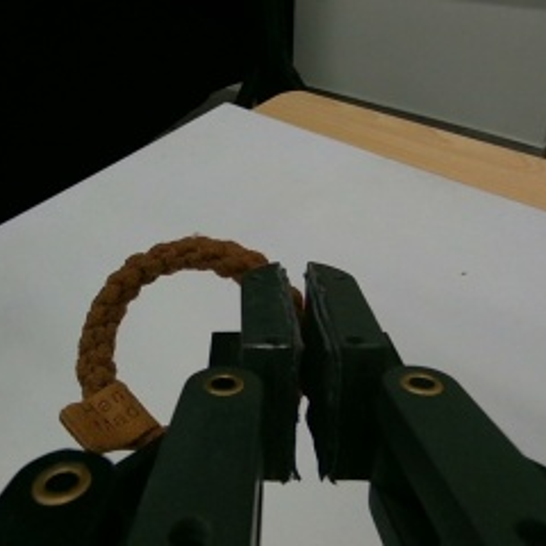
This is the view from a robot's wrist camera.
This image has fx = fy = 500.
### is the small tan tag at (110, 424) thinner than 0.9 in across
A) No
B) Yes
B) Yes

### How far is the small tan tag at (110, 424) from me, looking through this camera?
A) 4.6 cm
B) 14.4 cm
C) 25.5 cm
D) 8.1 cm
D) 8.1 cm

